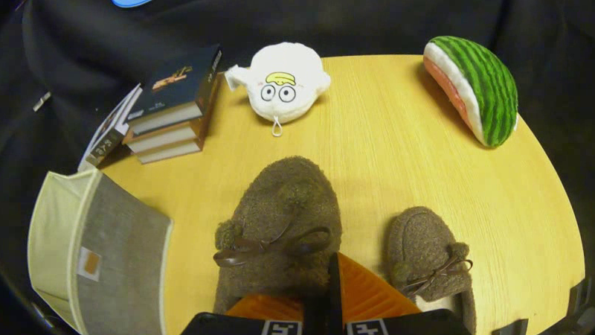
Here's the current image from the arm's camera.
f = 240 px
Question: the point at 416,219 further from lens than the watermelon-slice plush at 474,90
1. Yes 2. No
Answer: 2

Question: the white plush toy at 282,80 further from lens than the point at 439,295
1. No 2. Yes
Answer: 2

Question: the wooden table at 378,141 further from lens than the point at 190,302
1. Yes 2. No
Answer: 1

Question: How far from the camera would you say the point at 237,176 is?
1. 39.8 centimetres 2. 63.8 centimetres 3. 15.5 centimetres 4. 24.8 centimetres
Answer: 1

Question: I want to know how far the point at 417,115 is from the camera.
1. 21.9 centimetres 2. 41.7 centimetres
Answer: 2

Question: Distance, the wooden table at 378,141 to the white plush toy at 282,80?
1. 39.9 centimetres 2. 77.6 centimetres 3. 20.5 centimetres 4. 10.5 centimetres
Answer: 3

